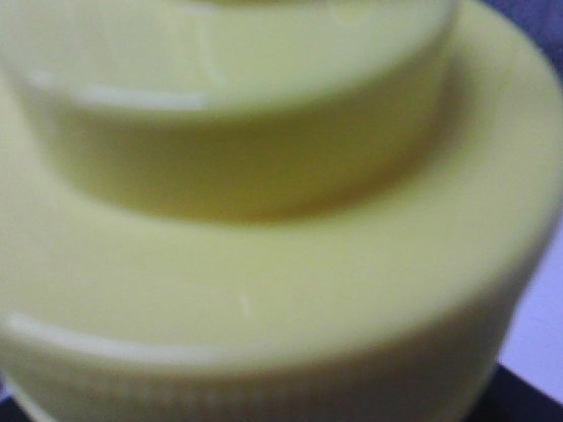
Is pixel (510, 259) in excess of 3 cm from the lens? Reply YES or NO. YES.
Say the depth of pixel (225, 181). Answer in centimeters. ~6.8 cm.
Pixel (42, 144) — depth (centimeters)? ~6.8 cm.
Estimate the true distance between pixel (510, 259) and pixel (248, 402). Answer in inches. ~1.4 in.
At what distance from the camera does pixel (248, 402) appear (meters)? ~0.055 m.
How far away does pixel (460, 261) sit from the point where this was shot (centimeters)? ~6.0 cm.
